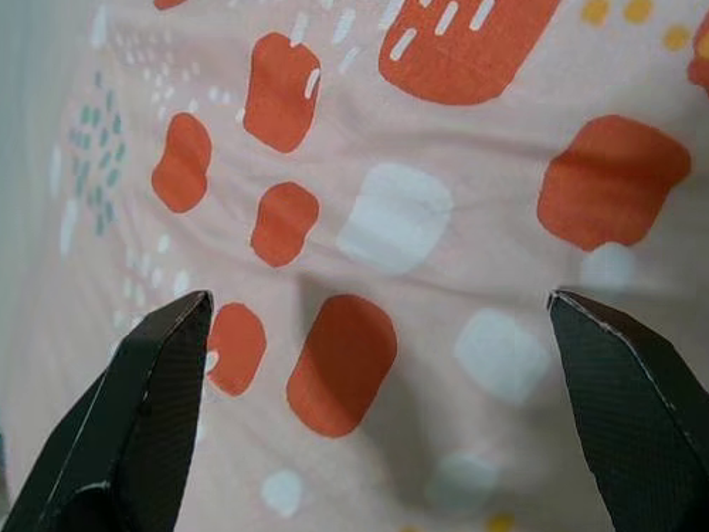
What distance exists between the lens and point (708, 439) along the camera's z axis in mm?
72

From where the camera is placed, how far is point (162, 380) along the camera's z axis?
0.08m

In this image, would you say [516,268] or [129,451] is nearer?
[129,451]

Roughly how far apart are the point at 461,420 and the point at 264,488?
5.9cm

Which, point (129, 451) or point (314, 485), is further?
point (314, 485)

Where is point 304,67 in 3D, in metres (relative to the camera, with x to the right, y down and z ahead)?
(-0.013, -0.051, 0.144)

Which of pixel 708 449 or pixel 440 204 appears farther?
pixel 440 204

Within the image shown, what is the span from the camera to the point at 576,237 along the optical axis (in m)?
0.12

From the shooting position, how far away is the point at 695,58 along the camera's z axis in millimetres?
100

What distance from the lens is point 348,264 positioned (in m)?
0.14

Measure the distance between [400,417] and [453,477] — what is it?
0.056 ft

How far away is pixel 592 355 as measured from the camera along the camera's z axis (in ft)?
0.32

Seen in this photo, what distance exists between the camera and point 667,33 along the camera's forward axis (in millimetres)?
102

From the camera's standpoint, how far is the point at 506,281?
0.405 ft

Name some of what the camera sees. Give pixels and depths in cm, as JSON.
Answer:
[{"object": "orange patches", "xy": [348, 356], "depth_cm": 14.3}]

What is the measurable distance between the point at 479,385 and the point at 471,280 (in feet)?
0.07

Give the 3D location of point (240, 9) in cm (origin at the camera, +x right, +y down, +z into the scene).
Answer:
(-3.3, -7.4, 16.1)
